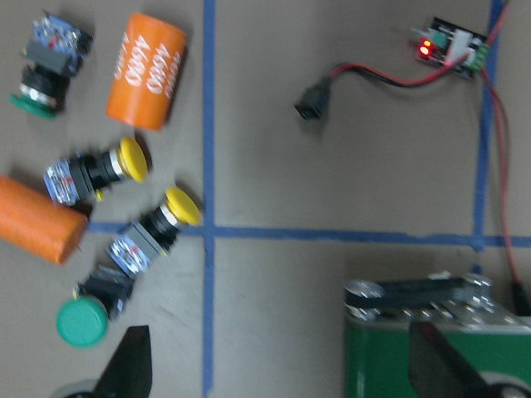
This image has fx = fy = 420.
<question>If the green button at (82, 318) and the yellow button at (181, 206) exchange spots in this image, where does the yellow button at (181, 206) sit relative to the green button at (82, 318), left or right?</question>
<answer>left</answer>
<question>Using column numbers that increase to the right, is the column of the yellow button at (181, 206) the smaller number compared with the green button at (82, 318)?</question>
<answer>no</answer>
<question>If you swept your gaze across the photo from one side edge to the other, which edge, right or left, should you start from to reach the orange cylinder at (153, 44) as early as possible?</question>
<answer>left</answer>
